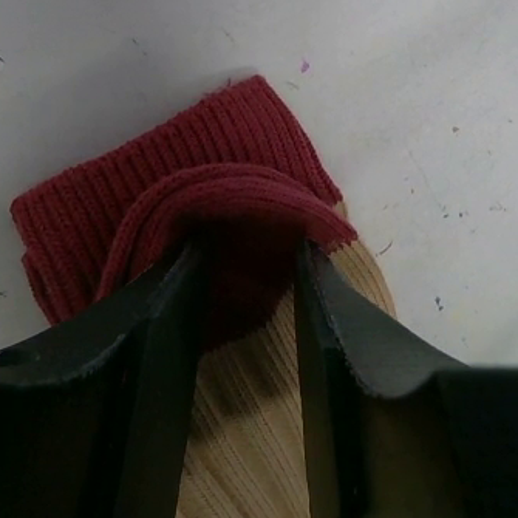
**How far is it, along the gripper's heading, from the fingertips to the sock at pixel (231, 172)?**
around 1.4 cm

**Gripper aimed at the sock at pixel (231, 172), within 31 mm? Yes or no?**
yes

